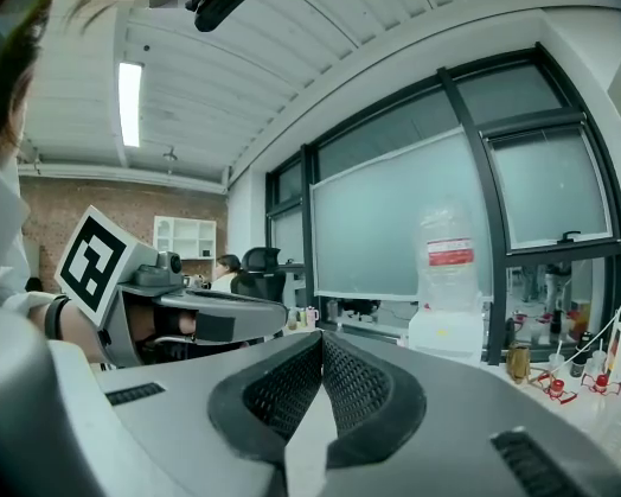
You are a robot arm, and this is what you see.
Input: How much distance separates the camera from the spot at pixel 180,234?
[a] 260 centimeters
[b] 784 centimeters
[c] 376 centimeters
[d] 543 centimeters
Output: [a] 260 centimeters
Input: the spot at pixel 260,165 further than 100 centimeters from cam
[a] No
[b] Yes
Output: [b] Yes
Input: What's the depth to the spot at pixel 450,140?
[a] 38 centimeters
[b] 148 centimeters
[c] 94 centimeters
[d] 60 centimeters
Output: [c] 94 centimeters
